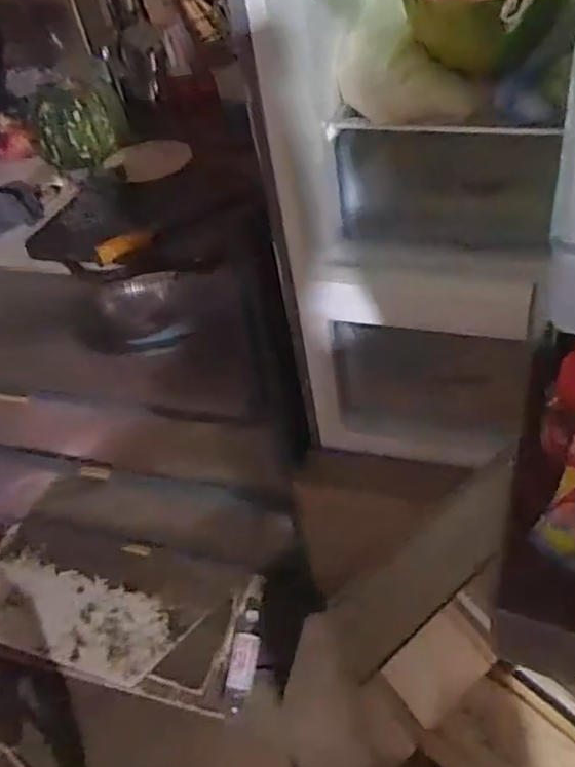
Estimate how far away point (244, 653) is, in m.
1.530
